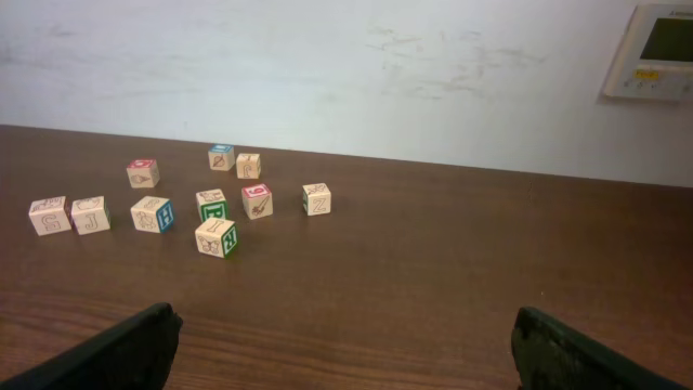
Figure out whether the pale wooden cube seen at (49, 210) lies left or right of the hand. left
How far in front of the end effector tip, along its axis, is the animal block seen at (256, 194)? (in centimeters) 32
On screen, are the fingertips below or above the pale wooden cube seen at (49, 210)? below
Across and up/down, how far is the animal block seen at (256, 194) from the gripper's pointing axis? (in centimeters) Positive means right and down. -11, 11
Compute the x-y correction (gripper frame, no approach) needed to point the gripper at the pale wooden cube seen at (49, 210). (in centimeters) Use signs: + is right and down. -32, 10
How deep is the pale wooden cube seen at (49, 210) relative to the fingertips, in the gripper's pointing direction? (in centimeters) 27
